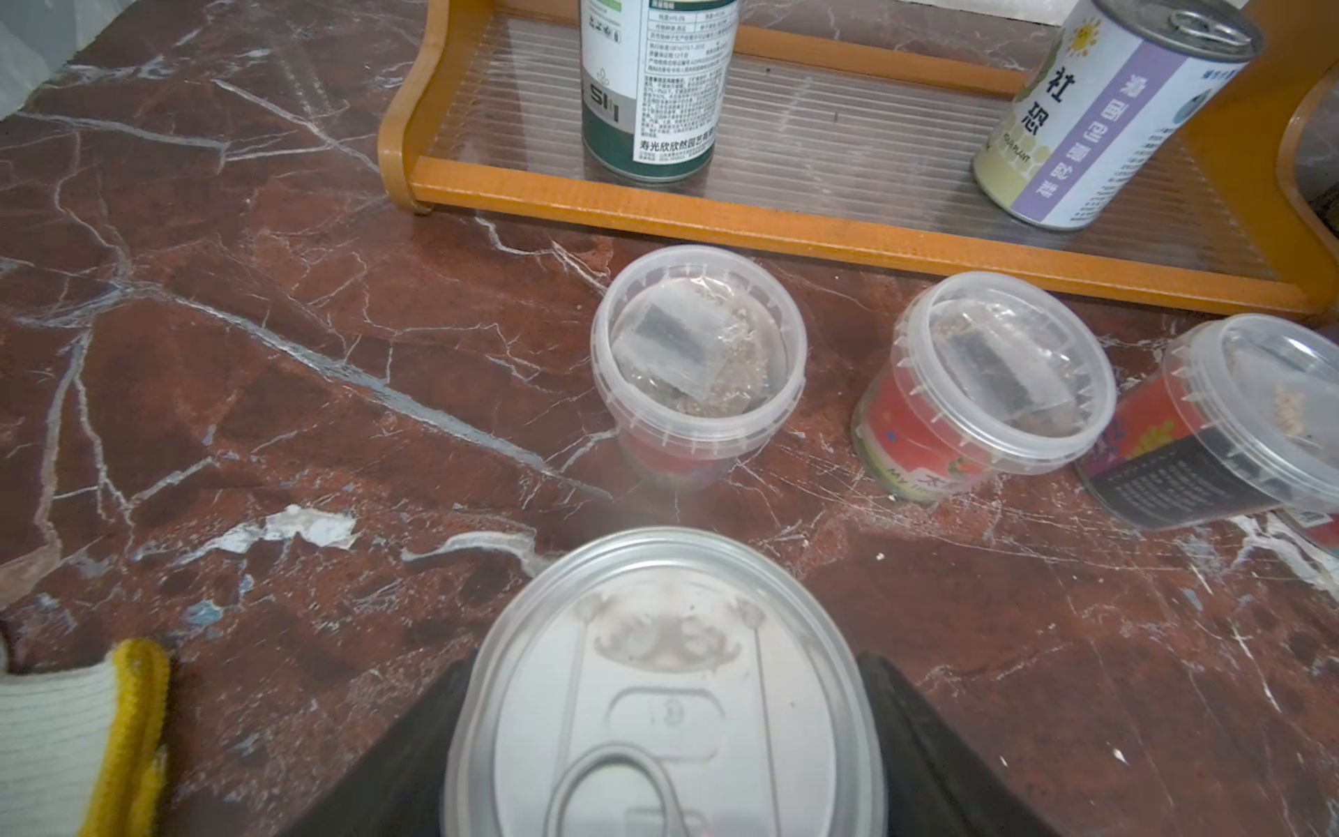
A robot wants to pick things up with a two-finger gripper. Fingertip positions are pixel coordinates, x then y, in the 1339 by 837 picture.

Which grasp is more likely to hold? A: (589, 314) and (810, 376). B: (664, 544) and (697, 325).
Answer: A

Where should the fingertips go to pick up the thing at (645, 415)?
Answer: [[571, 356], [808, 425]]

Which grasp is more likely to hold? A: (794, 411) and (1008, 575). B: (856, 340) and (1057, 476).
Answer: B

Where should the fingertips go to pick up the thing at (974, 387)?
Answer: [[868, 322], [1042, 507]]

